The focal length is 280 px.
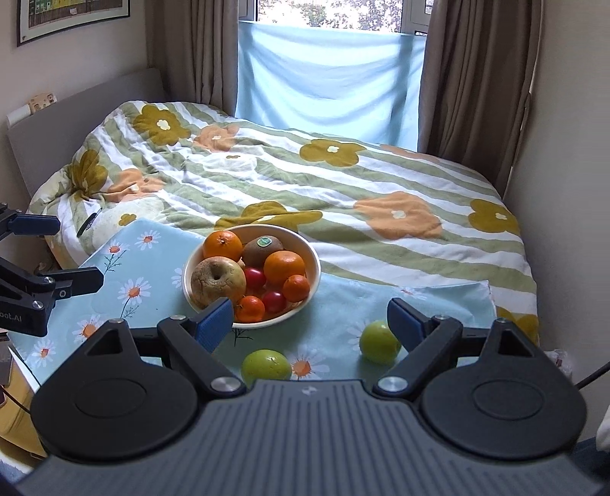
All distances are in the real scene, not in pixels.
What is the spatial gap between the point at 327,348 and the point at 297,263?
122 mm

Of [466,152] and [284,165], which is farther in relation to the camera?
[466,152]

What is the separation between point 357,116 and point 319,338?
1.441 meters

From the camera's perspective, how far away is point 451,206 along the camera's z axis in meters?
0.929

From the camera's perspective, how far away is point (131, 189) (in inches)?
37.33

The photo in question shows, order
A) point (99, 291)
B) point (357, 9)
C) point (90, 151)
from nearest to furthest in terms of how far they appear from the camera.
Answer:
1. point (99, 291)
2. point (90, 151)
3. point (357, 9)

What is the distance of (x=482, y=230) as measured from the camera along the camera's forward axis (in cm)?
80.8

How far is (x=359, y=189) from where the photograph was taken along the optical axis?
3.220 ft

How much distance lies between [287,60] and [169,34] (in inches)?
30.66

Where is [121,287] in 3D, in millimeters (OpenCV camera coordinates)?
(-308, 85, 391)

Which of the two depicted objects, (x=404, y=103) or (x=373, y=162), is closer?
(x=373, y=162)

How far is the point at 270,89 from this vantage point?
1.562 m

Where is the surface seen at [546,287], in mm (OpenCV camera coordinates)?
(845, 183, 734)

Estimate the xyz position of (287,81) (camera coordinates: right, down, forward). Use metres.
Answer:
(-0.122, -0.912, 1.503)

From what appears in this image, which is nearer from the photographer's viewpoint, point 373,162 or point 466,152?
point 373,162

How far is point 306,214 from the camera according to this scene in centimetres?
82.8

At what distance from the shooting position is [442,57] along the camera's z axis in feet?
3.447

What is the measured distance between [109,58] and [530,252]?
7.658 feet

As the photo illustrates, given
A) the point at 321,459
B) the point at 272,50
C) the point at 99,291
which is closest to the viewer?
the point at 321,459

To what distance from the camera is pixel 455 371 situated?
0.057 metres

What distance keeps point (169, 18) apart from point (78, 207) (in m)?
1.257

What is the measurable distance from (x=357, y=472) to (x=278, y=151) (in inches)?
47.60

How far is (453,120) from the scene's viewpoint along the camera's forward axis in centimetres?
121.6
